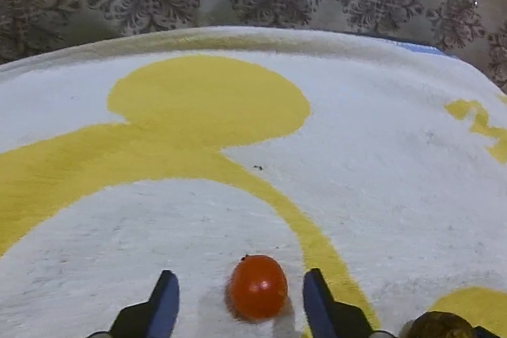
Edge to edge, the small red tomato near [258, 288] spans 2.6 centimeters.
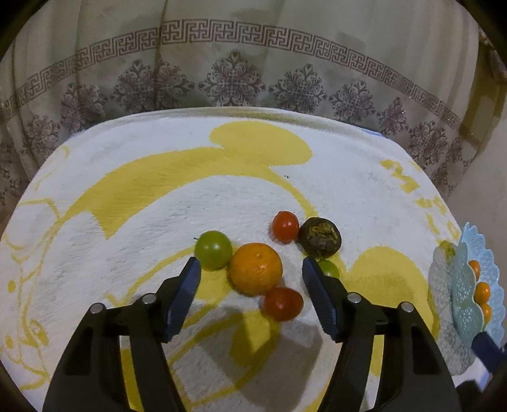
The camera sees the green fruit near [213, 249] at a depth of 14.1 centimeters.
